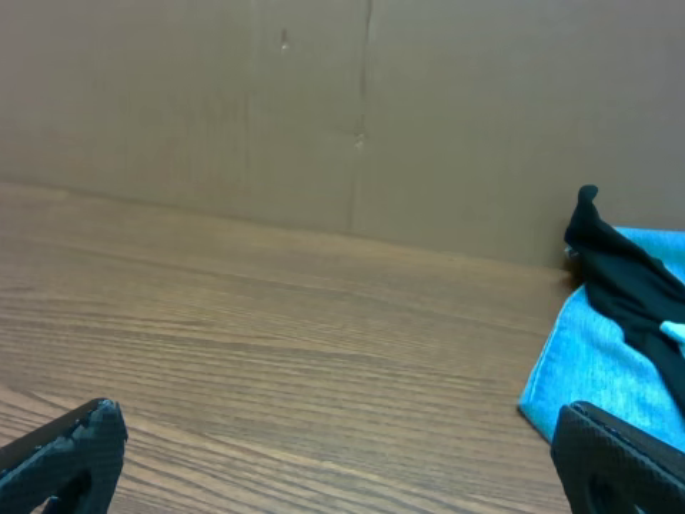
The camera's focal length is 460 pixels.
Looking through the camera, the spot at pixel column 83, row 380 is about 35.2 centimetres away.
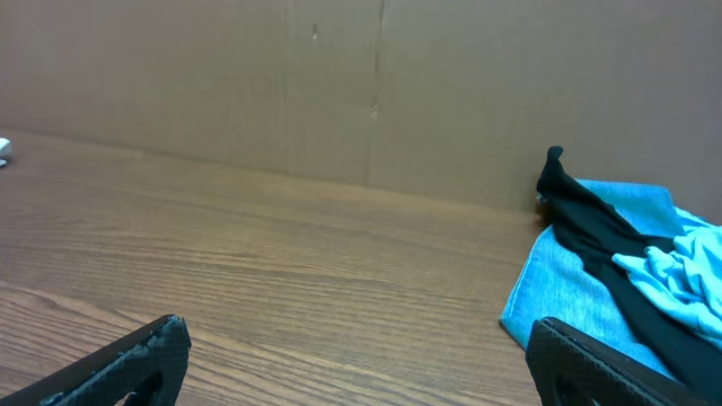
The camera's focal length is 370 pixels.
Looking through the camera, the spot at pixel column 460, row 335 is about 34.5 centimetres away.
